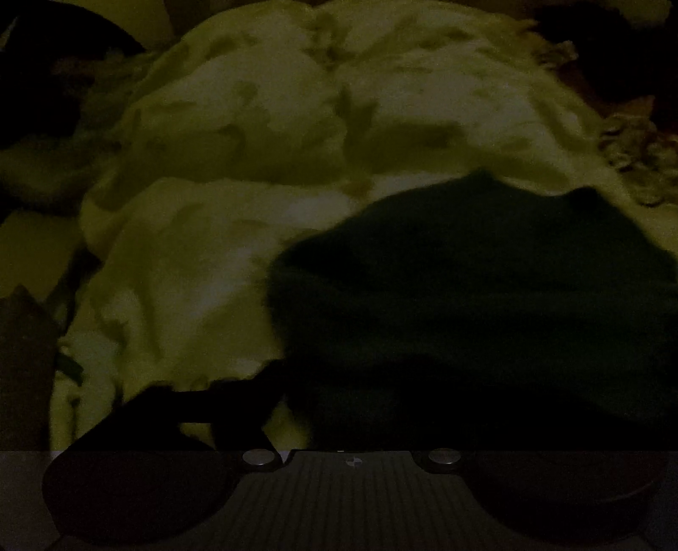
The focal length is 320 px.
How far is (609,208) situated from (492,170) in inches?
4.24

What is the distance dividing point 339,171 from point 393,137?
0.177 ft

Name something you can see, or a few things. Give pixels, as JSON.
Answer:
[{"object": "dark cloth", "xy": [487, 288]}]

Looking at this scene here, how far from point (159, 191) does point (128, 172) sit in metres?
0.077

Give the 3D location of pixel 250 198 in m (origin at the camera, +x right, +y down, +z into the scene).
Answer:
(-0.073, -0.064, 0.206)

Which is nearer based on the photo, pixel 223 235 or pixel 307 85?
pixel 223 235

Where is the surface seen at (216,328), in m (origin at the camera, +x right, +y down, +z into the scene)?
(-0.077, 0.021, 0.164)

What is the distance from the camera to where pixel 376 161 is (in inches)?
9.70

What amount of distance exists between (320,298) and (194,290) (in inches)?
2.99

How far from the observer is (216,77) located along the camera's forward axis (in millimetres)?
229

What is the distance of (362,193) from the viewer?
0.226 metres

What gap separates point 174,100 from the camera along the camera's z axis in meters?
0.214

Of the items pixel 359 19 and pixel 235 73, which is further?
pixel 359 19

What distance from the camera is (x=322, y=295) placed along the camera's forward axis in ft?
0.535

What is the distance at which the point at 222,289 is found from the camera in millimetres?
170

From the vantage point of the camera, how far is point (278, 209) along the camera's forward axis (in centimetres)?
20.3

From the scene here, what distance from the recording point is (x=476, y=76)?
0.259 metres

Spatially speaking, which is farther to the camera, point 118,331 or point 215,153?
point 215,153
